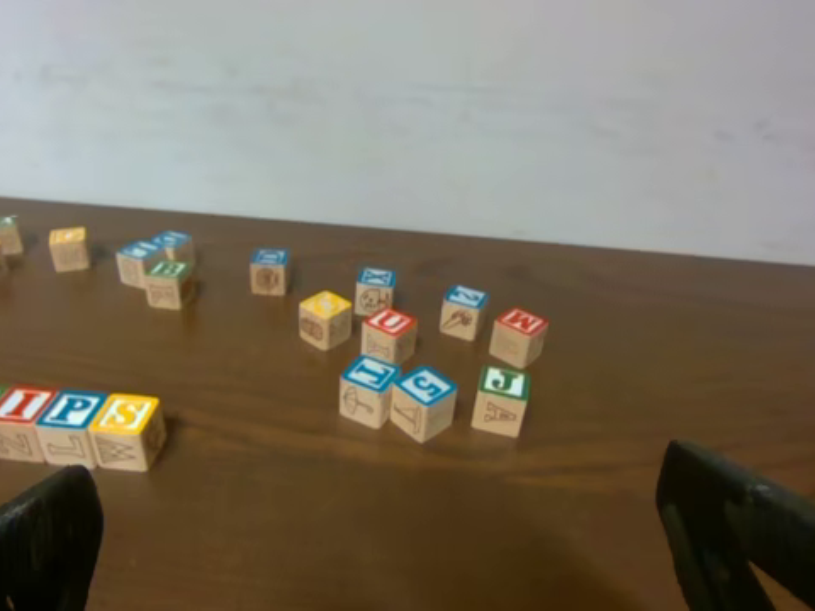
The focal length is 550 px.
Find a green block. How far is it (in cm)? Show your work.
Position in the image: (506, 382)
Edges: (482, 378), (528, 387)
Size in pixels = √((528 - 482)² + (387 - 378)²) = 47 px
True size ≈ 2.9 cm
Depth = focal length × true size / size in pixels = 550 × 2.9 / 47 = 33.9 cm
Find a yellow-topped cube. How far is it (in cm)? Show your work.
Position in the image: (325, 308)
Edges: (326, 291), (326, 348)
Size in pixels = 348 - 291 = 57 px
True size ≈ 4.5 cm
Depth = focal length × true size / size in pixels = 550 × 4.5 / 57 = 43.4 cm
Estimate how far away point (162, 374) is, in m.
0.387
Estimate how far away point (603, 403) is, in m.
0.384
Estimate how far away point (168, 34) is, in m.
0.552
